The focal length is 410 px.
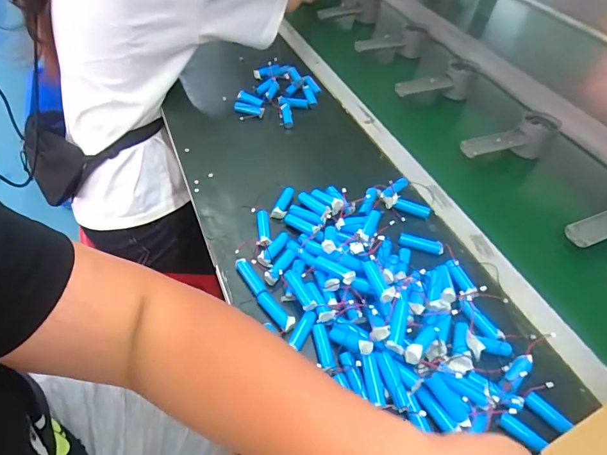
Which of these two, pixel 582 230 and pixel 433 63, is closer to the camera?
pixel 582 230

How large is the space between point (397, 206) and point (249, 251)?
0.211m

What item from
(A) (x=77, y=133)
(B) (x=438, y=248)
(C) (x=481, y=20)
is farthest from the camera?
(C) (x=481, y=20)

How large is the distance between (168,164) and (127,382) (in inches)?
19.13

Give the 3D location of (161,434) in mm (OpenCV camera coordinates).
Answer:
(-177, 257, 494)

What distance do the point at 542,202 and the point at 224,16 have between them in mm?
587

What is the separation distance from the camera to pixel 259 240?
505 millimetres

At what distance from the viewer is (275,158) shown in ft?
2.266

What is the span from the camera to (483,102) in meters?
0.772

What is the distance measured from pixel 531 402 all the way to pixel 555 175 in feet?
1.350

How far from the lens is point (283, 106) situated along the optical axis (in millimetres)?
708

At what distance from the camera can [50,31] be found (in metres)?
0.648

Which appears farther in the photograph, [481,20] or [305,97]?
[481,20]

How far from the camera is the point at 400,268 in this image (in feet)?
1.635

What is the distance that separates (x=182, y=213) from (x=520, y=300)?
54.3 centimetres

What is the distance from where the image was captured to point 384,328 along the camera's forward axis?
0.407m

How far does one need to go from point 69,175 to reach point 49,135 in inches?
2.89

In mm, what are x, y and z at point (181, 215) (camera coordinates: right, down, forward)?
(-229, -23, 746)

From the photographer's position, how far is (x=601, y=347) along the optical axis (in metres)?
0.659

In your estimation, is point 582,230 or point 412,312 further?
point 582,230

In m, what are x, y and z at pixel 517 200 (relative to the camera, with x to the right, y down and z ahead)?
(0.346, -0.043, 0.709)

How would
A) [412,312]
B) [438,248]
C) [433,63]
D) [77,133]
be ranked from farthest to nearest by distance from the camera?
[433,63] → [77,133] → [438,248] → [412,312]

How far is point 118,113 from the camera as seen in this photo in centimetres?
65.7
